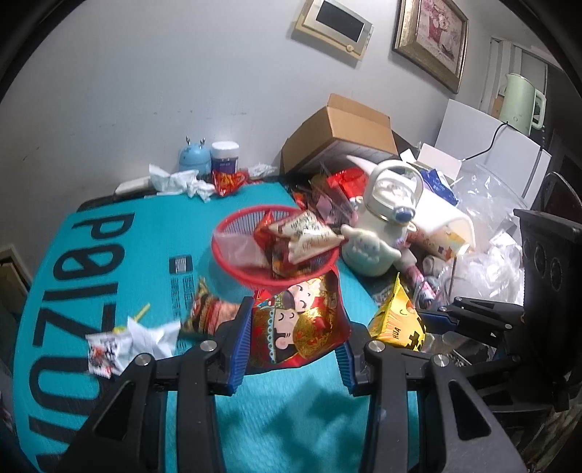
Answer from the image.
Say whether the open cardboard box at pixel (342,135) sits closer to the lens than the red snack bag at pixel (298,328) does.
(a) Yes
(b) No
(b) No
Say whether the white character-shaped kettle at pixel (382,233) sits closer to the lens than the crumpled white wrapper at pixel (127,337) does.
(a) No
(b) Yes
(a) No
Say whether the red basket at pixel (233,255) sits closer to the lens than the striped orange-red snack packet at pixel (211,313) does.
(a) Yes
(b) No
(b) No
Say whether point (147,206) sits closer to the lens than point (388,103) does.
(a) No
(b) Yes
(b) Yes
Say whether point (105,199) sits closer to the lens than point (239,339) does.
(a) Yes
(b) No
(b) No
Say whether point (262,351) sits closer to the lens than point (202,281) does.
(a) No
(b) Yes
(b) Yes
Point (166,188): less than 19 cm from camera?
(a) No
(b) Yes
(a) No
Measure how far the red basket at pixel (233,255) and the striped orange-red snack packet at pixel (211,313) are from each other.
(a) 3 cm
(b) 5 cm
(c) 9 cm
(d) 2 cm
(c) 9 cm
